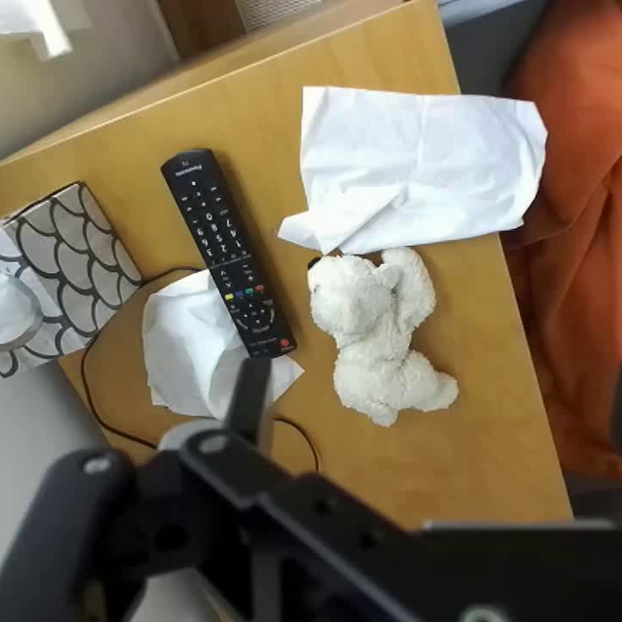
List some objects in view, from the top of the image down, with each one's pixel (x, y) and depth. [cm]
1. white tissue: [380, 170]; 54.7 cm
2. black remote control: [197, 184]; 55.5 cm
3. white teddy bear: [371, 313]; 54.4 cm
4. white tissue: [194, 352]; 63.1 cm

